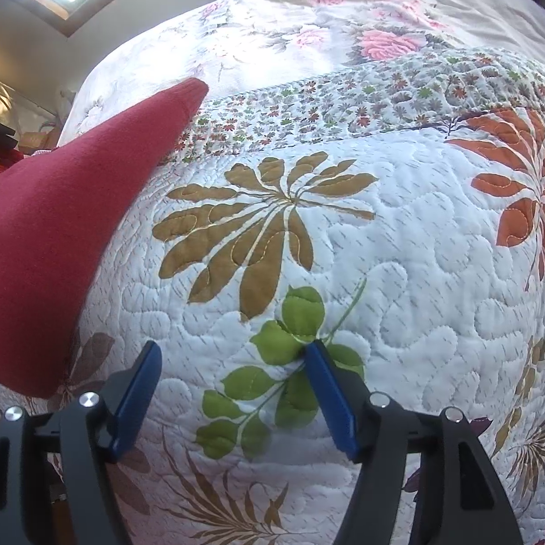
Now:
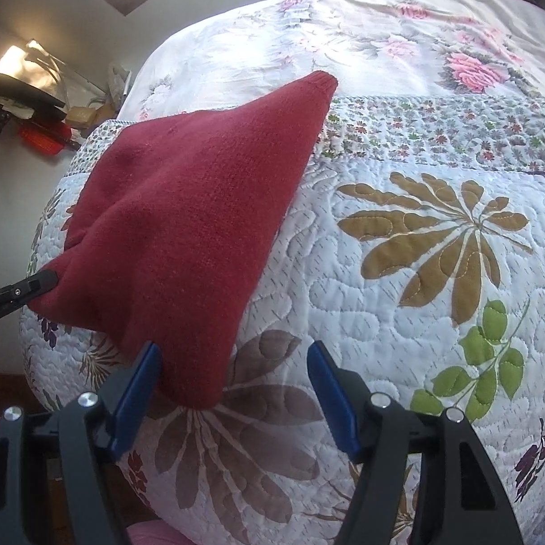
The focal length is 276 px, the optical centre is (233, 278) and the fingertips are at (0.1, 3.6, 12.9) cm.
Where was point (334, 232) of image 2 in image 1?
[147, 238]
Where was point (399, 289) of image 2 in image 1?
[188, 286]
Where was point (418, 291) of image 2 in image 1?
[206, 285]
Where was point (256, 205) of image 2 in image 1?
[72, 229]
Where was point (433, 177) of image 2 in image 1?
[276, 158]
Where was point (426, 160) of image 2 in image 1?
[287, 143]
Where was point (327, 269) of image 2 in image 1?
[134, 274]
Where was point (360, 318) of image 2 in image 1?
[154, 317]
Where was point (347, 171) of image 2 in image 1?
[190, 174]
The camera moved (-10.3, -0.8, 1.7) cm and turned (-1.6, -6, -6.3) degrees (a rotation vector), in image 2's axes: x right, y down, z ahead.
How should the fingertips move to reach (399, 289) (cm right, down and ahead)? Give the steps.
In image 1: (188, 286)
Lens distortion: too large to triangulate
Depth by eye ~ 13.6 cm
Right of the camera ~ 9.4 cm
Down from the camera ~ 0.6 cm
From the fingertips = (right, down, depth) - fingertips = (9.4, 0.6, 13.6) - (0.1, 3.6, 12.9) = (9.3, -3.0, 0.7) cm
Between the fingers? no
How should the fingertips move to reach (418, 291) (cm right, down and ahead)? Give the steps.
In image 1: (206, 285)
Lens distortion: too large to triangulate
Depth by eye ~ 13.0 cm
Right of the camera ~ 10.4 cm
Down from the camera ~ 0.7 cm
From the fingertips = (right, down, depth) - fingertips = (10.4, 0.7, 13.0) - (0.1, 3.6, 12.9) = (10.3, -2.9, 0.1) cm
Between the fingers? no
